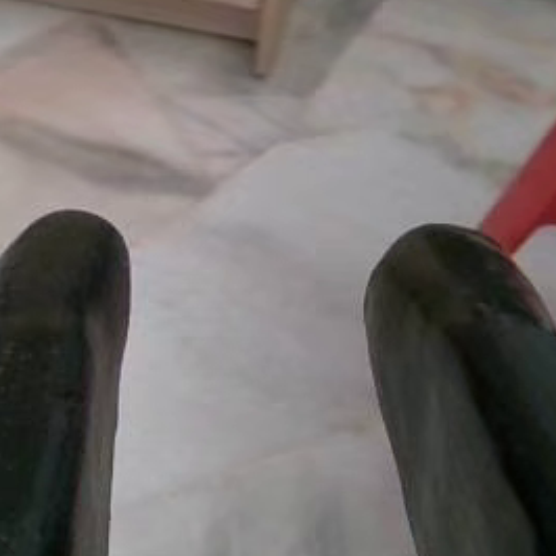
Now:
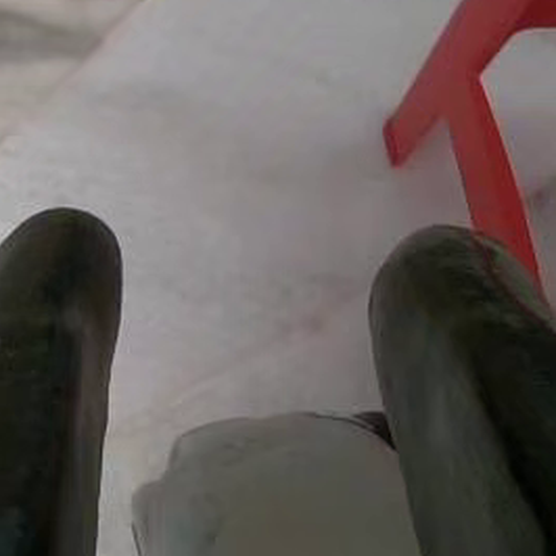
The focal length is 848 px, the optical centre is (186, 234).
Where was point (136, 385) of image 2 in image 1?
[212, 451]
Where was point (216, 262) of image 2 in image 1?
[286, 367]
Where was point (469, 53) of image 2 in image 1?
[503, 231]
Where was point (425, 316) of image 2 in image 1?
on the gripper
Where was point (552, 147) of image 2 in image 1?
out of view
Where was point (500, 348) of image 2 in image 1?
on the gripper
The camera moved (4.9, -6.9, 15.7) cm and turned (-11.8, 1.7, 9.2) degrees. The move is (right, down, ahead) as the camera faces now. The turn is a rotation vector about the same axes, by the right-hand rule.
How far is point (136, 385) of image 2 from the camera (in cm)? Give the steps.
Same point in image 1: (212, 451)
Lens distortion: small
With the camera's turn undone = (212, 451) rotated by (11.8, -1.7, -9.2) degrees = (206, 268)
Disparity in y = 268 - 385 = -117 px
Pixels from centre = 268 - 234 = 34 px
Depth = (focal length × move down - pixels from centre × move ahead) / disparity = (848 × (-6.9) - 34 × 15.7) / (-117) = (-5851.2 - 533.8) / (-117) = -6385 / (-117) = 54.6 cm
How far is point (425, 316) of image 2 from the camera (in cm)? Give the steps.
Same point in image 1: it moves with the camera, so can't triangulate
Depth by eye ≈ 8.4 cm
